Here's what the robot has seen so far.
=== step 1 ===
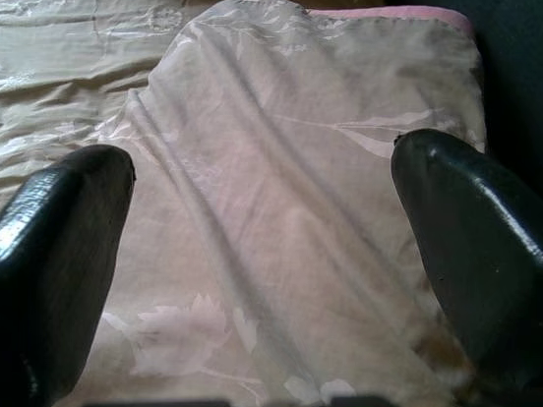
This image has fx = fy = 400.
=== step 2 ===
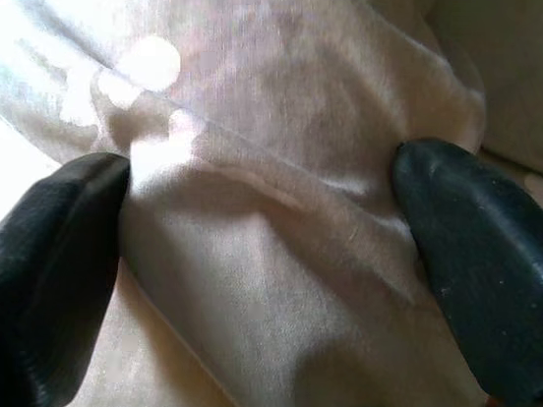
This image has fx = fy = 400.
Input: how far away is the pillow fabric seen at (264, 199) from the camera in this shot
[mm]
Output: Maybe 83 mm.
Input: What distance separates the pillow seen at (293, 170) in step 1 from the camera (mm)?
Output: It's roughly 317 mm from the lens.
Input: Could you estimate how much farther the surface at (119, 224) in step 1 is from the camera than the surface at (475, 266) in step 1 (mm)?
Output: 24 mm.
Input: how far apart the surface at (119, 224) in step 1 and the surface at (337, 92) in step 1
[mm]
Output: About 317 mm apart.
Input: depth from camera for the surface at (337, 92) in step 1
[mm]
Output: Its depth is about 373 mm.
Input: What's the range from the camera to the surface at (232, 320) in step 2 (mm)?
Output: Estimated at 81 mm.
